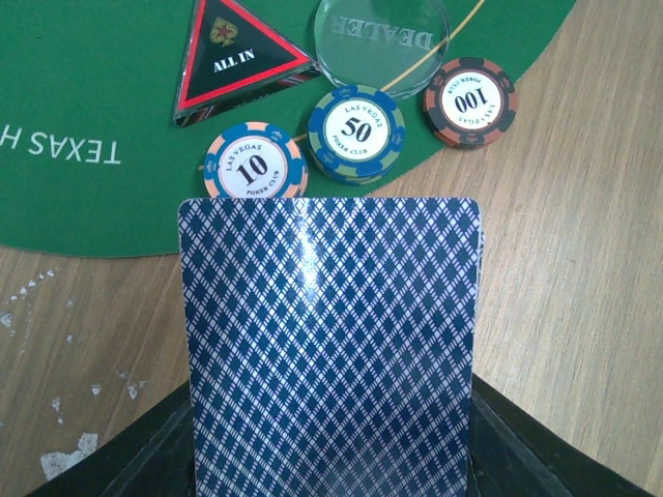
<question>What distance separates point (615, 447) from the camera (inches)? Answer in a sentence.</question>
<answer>Seen from the camera, point (615, 447) lies at a depth of 6.6 inches.</answer>
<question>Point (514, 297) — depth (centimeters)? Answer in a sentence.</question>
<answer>Point (514, 297) has a depth from the camera of 17.4 centimeters.</answer>
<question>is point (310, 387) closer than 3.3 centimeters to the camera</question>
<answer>No.</answer>
